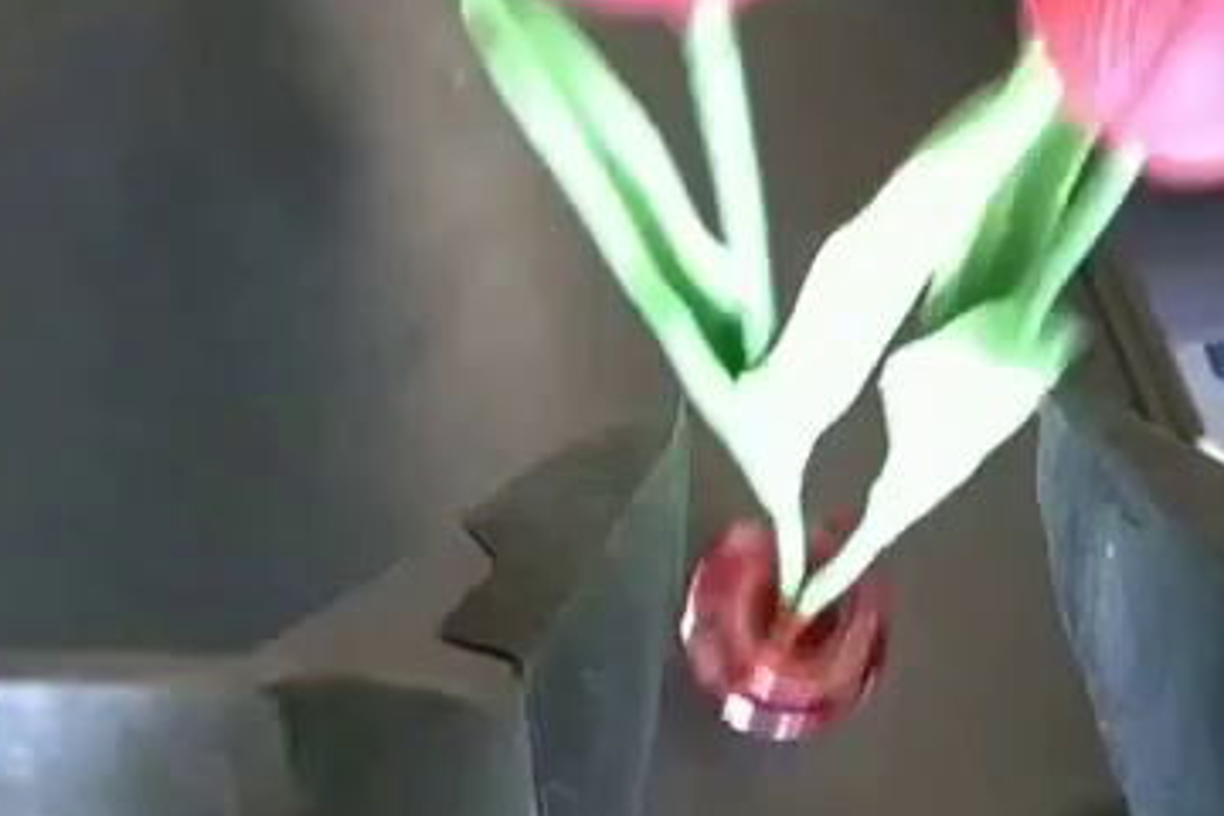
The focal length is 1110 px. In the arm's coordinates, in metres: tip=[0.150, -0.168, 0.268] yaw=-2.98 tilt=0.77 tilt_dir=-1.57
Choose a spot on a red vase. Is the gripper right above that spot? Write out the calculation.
Red vase: at (787, 671)
Spot straight below the gripper: (717, 610)
Offset right in the picture ≈ 0.016 m
Offset up in the picture ≈ -0.013 m
Picture right, in the arm's axes = (cos(yaw), sin(yaw)) = (cos(-2.98), sin(-2.98)) = (-0.987, -0.161)
Picture up, in the arm's axes = (-sin(yaw), cos(yaw)) = (0.161, -0.987)
Move = offset right * picture right + offset up * picture up = 0.016 * (-0.987, -0.161) + (-0.013) * (0.161, -0.987) = (-0.018, 0.010) m
Target = tip + move = (0.150, -0.168) + (-0.018, 0.010) = (0.132, -0.158) m
Length of the move = sqrt((-0.018)^2 + 0.010^2) = 0.021 m
Lined up (within 0.02 m)? 0.021 >= 0.02, so no
